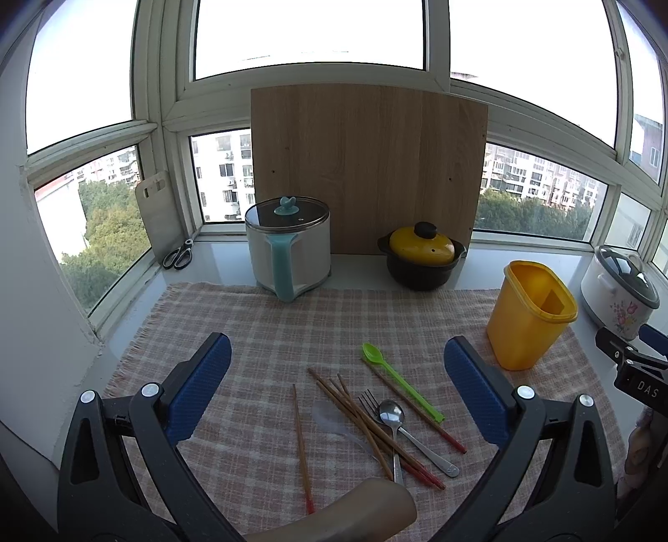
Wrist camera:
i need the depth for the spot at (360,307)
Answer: Approximately 482 mm.
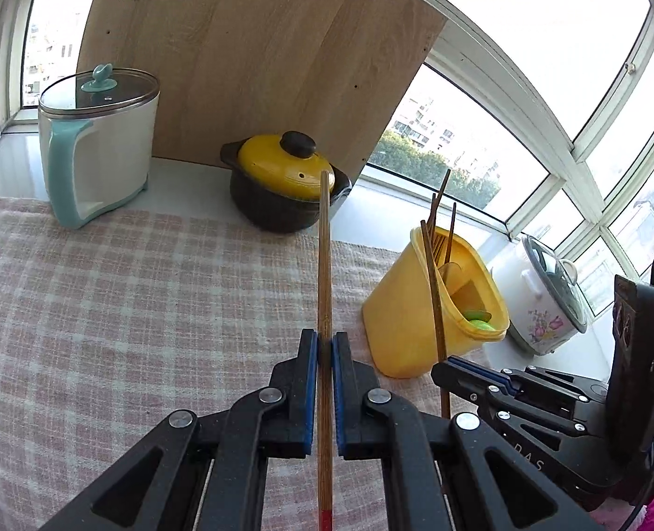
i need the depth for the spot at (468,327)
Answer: Approximately 230 mm.
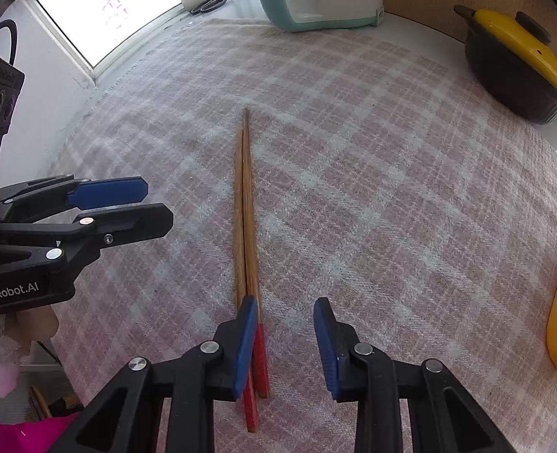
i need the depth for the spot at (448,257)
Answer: Approximately 126 mm.
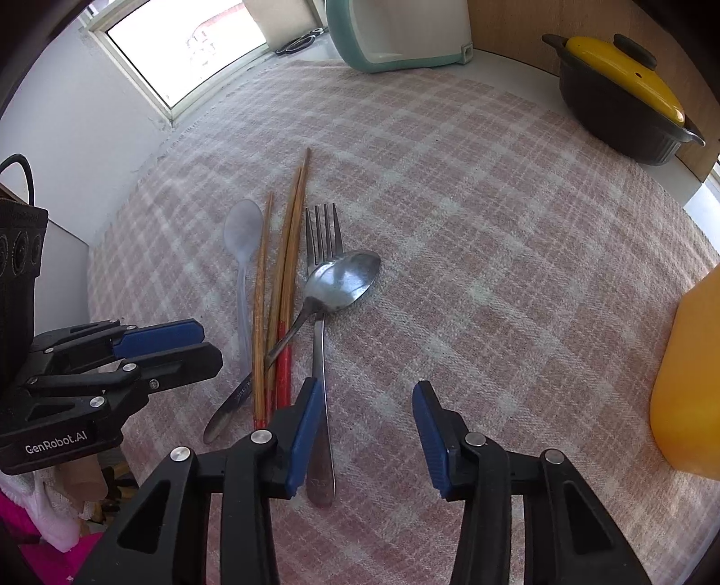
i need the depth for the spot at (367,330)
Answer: Approximately 152 mm.
